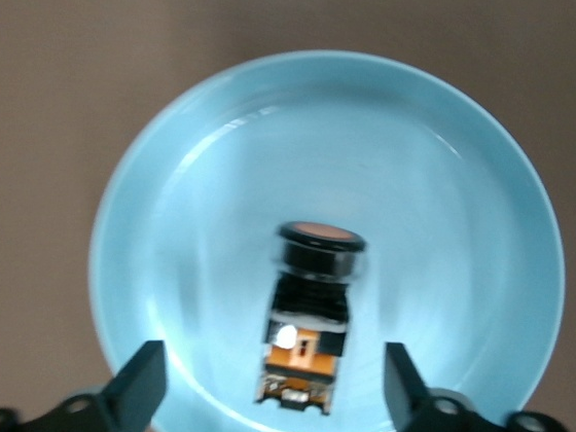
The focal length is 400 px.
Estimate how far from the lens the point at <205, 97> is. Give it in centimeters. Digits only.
15
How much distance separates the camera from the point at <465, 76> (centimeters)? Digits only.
16
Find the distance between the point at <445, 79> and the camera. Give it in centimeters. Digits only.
16
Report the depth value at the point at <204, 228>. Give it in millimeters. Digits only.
170
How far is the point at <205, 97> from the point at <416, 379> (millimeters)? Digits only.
123
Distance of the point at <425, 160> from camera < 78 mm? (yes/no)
No
